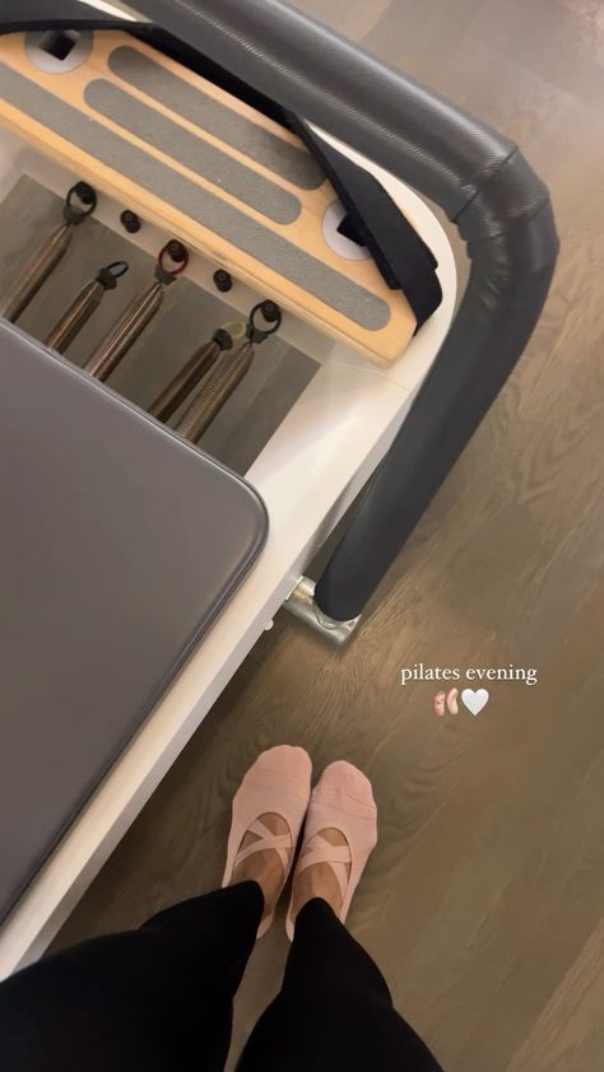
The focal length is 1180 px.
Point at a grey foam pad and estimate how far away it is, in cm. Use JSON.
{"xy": [217, 119], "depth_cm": 103.3}
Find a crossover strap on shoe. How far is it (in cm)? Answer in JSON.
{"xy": [328, 856], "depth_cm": 139.1}
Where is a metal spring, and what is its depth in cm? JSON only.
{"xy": [215, 392], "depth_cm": 122.5}
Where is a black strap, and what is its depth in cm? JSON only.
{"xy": [379, 227], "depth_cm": 101.8}
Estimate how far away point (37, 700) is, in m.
0.955
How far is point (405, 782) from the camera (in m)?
1.416
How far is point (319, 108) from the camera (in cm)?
75.0
